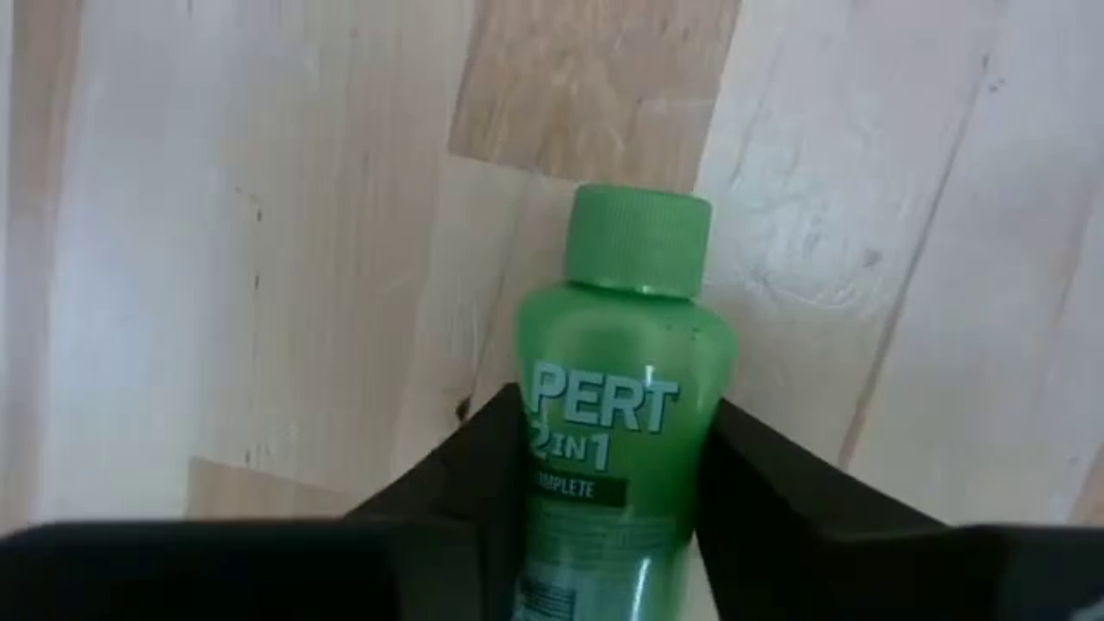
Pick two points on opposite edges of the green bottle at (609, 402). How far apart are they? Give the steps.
True span: about 2.7 cm
Edge pixels: (523, 402), (717, 403)
Span in pixels = sqrt((717 - 523)^2 + (403 - 402)^2) = 194 px
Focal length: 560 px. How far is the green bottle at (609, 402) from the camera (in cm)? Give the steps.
Distance = focal length * true span / span in pixels = 560 * 2.7 / 194 = 7.8 cm
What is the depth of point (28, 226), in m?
0.087
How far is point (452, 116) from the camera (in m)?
0.079
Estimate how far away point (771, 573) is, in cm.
6.6
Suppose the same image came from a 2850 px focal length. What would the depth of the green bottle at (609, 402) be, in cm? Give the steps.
Distance = focal length * true span / span in pixels = 2850 * 2.7 / 194 = 39.7 cm
